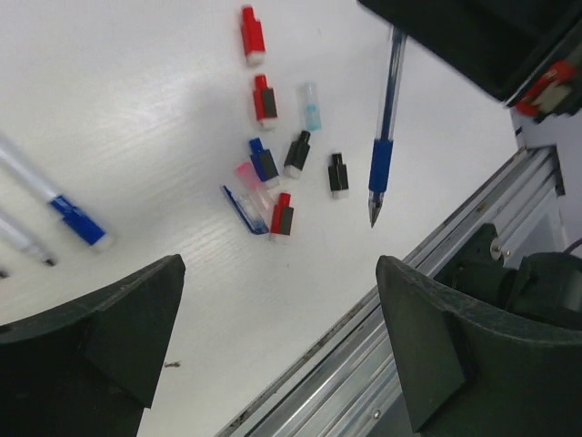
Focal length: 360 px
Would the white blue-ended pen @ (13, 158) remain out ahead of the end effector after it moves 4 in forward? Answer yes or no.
No
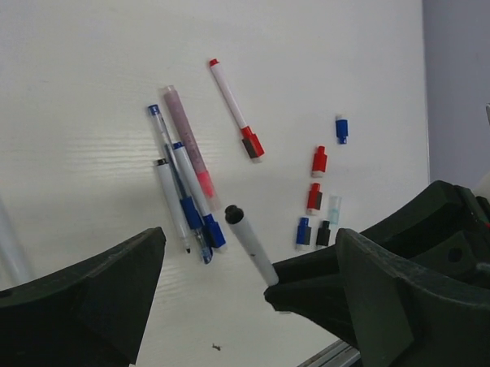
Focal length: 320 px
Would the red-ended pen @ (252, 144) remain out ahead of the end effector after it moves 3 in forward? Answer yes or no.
Yes
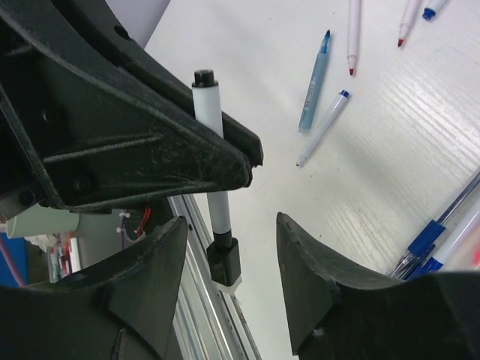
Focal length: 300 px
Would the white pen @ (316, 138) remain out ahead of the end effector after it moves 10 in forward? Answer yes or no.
No
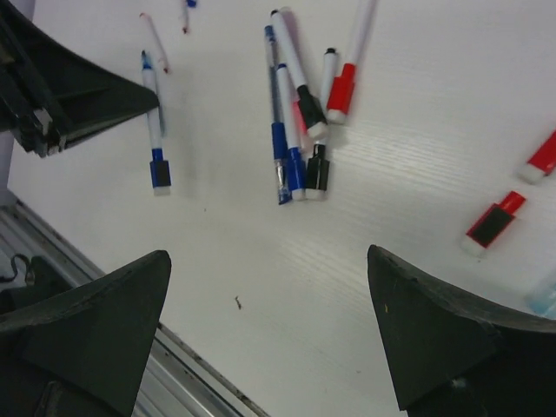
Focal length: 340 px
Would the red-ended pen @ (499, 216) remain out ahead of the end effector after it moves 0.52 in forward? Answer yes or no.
Yes
